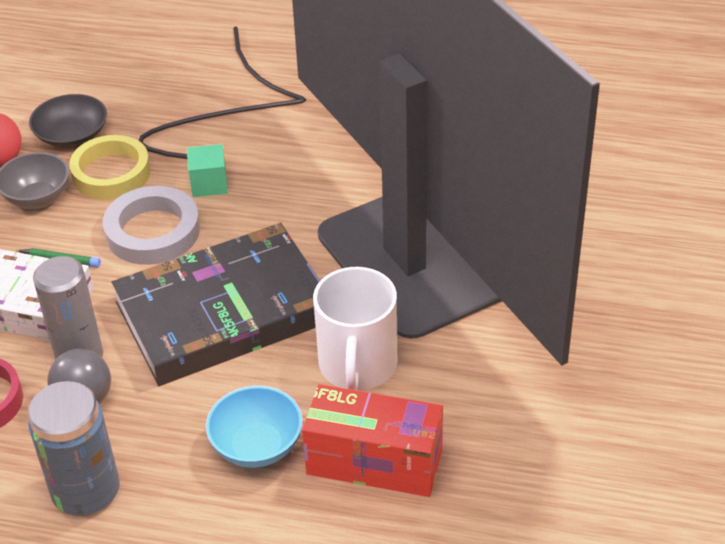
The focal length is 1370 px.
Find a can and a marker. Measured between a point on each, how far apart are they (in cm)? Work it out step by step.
Can: at (66, 306), depth: about 142.2 cm
Marker: at (52, 253), depth: about 161.9 cm
Difference across the image: about 8.2 cm
Depth difference = 161.9 - 142.2 = 19.7 cm
Distance = sqrt(difference across the image^2 + depth difference^2) = sqrt(8.2^2 + 19.7^2) = 21.3 cm
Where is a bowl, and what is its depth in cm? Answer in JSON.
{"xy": [33, 180], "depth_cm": 172.3}
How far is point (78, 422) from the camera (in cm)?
127.8
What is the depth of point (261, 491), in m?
1.379
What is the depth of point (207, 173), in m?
1.677
